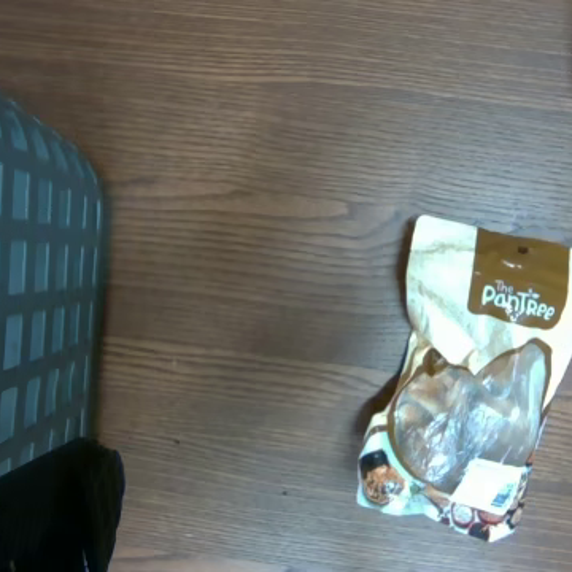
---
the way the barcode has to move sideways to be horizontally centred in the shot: left.
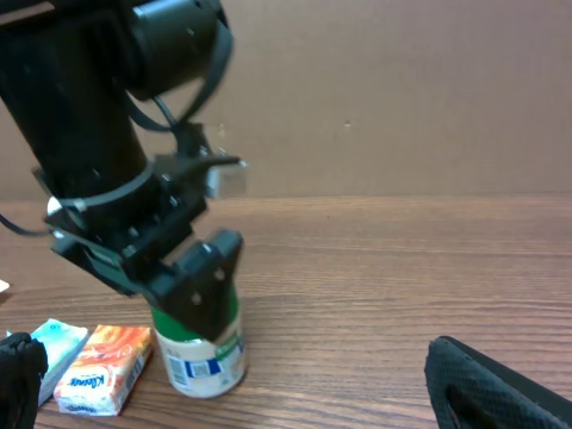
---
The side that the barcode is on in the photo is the left.
